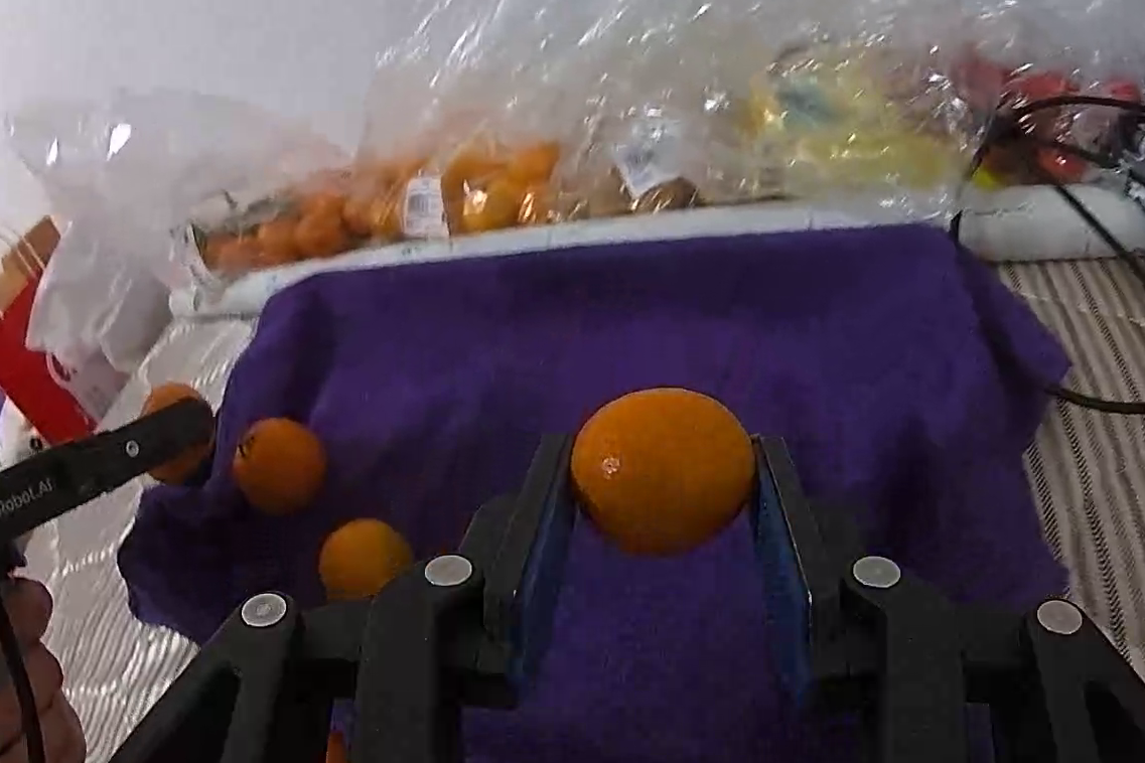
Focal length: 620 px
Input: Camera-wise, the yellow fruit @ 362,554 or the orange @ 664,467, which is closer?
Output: orange
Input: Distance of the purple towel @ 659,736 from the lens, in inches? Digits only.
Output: 5.3
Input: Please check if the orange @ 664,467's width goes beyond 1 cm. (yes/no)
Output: Yes.
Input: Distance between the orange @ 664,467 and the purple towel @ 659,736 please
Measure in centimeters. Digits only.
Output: 9.4
